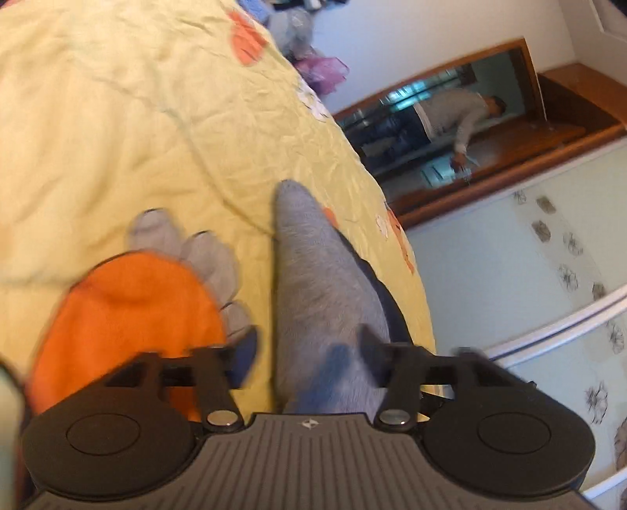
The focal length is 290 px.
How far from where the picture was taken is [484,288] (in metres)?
1.04

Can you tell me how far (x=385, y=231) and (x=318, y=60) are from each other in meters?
1.58

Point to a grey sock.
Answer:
(313,274)

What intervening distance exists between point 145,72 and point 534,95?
2.96 metres

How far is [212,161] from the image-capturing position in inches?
7.46

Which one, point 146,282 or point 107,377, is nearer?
point 107,377

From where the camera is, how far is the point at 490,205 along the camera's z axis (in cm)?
124.0

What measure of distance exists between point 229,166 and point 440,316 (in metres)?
1.11

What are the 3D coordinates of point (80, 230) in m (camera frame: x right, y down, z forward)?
(-0.096, -0.013, 0.095)

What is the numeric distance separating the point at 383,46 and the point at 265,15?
165.7 centimetres

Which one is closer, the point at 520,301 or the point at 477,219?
the point at 520,301

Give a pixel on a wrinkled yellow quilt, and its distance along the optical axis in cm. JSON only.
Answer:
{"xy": [117, 130], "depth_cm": 12.5}

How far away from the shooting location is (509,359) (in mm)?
818

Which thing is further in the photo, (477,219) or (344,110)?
(344,110)

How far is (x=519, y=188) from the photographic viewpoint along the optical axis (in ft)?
3.84

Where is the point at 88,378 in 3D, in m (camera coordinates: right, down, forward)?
(-0.080, 0.042, 0.077)

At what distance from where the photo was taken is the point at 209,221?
0.17 meters

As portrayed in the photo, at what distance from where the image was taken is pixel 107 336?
0.09 meters

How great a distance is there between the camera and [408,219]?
145.4cm
